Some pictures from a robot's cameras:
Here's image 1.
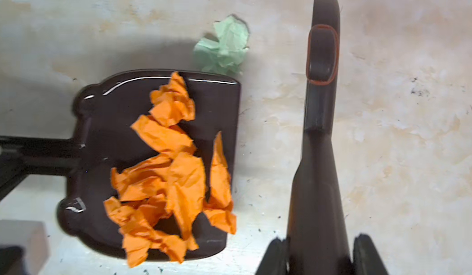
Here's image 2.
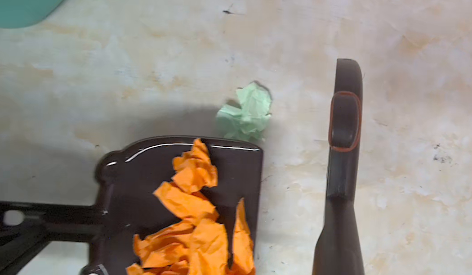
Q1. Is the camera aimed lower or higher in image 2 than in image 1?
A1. higher

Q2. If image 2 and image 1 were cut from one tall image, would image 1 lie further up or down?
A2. down

